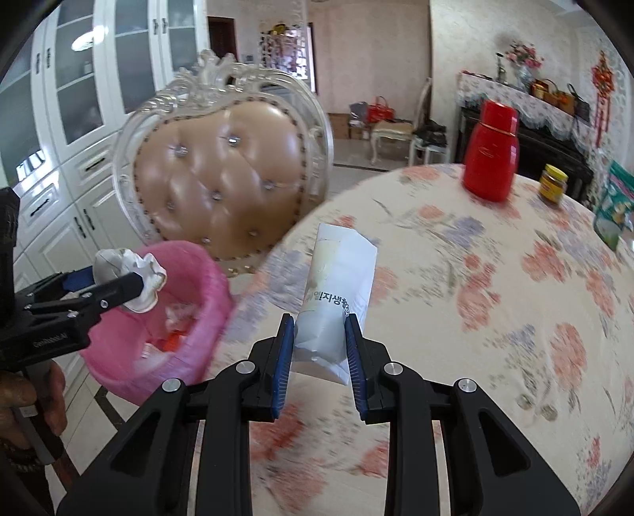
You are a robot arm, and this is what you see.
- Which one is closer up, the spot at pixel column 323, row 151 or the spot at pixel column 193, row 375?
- The spot at pixel column 193, row 375.
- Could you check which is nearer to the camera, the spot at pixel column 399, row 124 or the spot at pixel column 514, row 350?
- The spot at pixel column 514, row 350.
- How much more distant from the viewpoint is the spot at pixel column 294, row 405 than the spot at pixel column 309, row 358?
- Approx. 0.087 m.
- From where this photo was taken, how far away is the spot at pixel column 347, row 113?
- Approx. 3.441 m.
